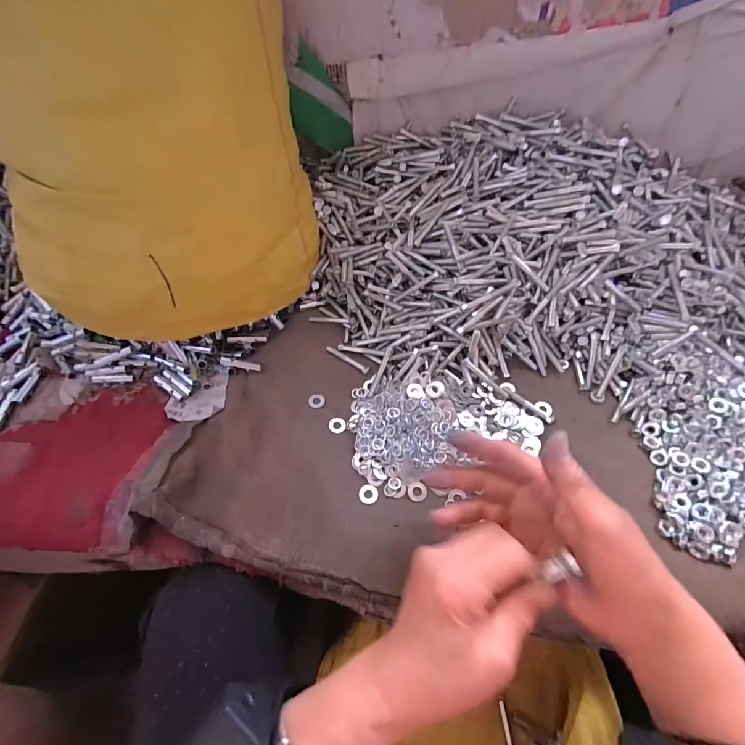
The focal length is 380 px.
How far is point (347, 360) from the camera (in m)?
0.41
